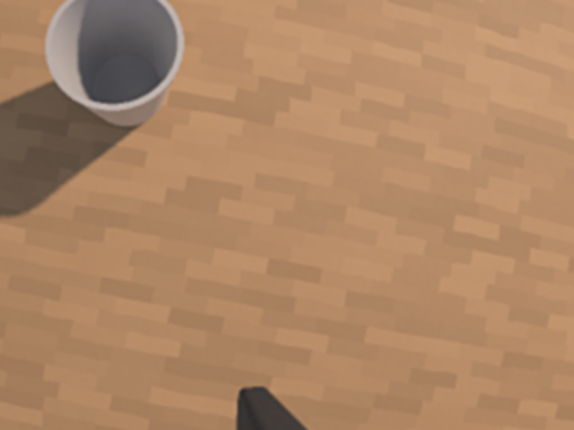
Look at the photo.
Pixel (101, 288) has a depth from the camera of 408 mm.
The estimated distance from the cup near (115, 50) to pixel (119, 40) is 13 mm.
The camera depth at the cup near (115, 50) is 406 mm.
The segment joining pixel (133, 263) and pixel (261, 186) has a length of 97 mm.
Straight-line distance, pixel (101, 288) to pixel (288, 252): 124 mm.
Pixel (288, 252) lies at roughly 430 mm from the camera.
